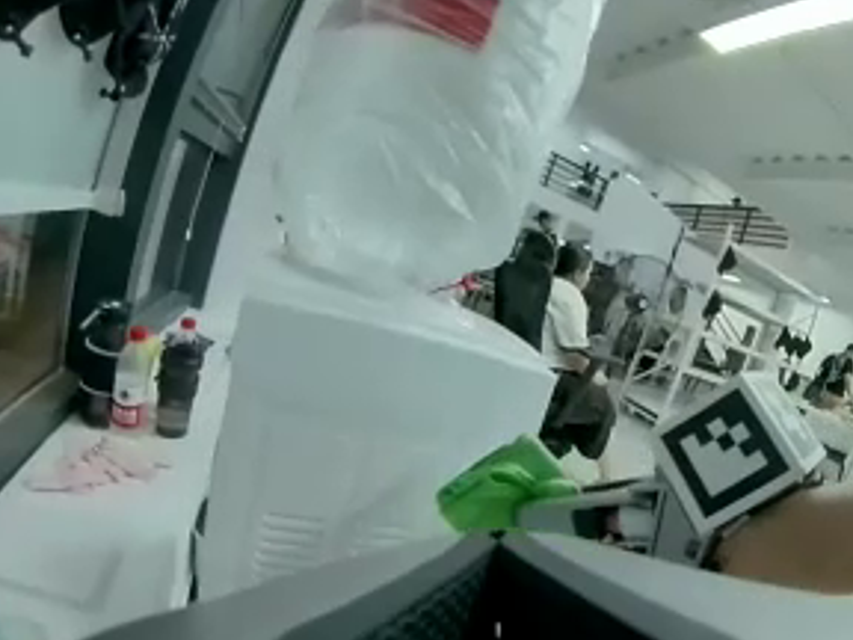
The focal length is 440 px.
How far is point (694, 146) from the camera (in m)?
4.26
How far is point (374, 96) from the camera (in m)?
0.32
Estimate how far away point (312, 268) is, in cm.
37.6
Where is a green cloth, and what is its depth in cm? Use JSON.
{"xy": [522, 475], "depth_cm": 31.0}
